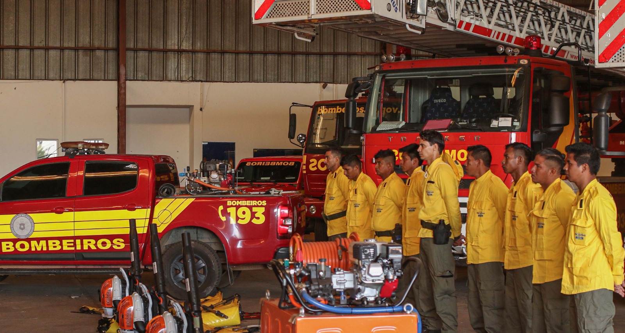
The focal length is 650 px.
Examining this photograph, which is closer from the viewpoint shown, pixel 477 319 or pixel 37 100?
pixel 477 319

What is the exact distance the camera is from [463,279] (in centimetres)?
1027

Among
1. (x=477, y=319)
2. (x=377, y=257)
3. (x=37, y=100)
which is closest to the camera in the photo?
(x=377, y=257)

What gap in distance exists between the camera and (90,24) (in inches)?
774

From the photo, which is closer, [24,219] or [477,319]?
[477,319]

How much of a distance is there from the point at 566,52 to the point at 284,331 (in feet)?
22.0

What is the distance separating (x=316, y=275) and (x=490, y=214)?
2.46 metres

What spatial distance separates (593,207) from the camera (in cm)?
457

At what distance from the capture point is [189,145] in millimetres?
21078

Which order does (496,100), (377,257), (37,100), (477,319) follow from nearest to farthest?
(377,257), (477,319), (496,100), (37,100)

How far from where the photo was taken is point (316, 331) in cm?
402

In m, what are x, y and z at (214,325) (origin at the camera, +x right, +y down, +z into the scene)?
(-1.00, 1.63, 6.61)

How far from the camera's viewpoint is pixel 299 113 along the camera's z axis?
20625mm

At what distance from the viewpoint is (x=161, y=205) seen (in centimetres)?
837

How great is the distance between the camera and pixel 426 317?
6445 mm

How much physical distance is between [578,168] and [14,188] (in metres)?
6.98

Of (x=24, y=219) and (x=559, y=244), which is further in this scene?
(x=24, y=219)

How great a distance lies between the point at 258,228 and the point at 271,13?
2733 mm

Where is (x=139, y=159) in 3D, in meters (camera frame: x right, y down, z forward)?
(-2.27, -0.09, 8.51)

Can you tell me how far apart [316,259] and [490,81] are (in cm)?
430

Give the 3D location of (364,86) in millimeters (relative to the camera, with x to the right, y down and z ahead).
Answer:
(692, -1066, 8664)

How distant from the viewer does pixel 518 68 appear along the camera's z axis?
7918 mm

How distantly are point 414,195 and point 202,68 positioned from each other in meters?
14.5
